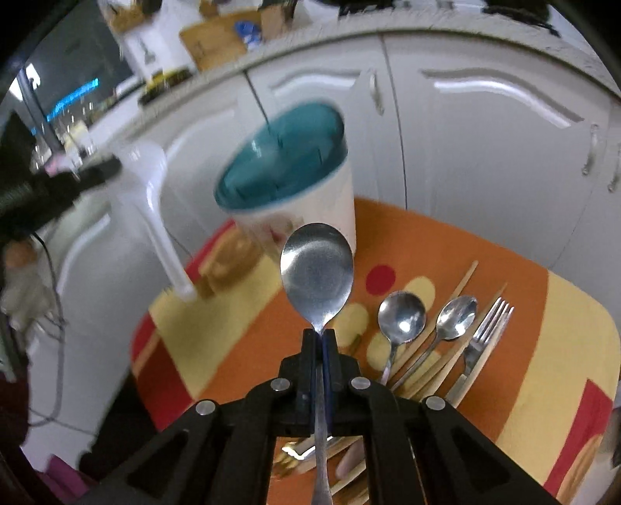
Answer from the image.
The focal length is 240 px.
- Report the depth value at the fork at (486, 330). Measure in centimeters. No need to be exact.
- Approximately 15 centimetres.
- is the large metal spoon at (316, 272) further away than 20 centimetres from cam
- Nope.
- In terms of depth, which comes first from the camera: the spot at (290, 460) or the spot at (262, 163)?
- The spot at (290, 460).
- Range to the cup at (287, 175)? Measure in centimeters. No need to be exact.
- Approximately 20 centimetres.
